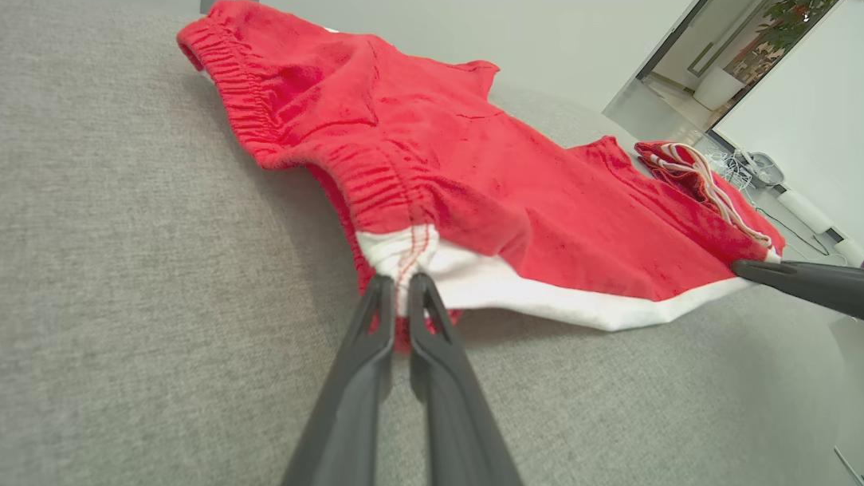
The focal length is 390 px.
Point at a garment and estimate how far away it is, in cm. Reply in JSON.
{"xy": [553, 235], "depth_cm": 20.4}
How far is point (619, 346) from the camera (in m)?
0.198
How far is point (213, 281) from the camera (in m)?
0.128
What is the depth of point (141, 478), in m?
0.089
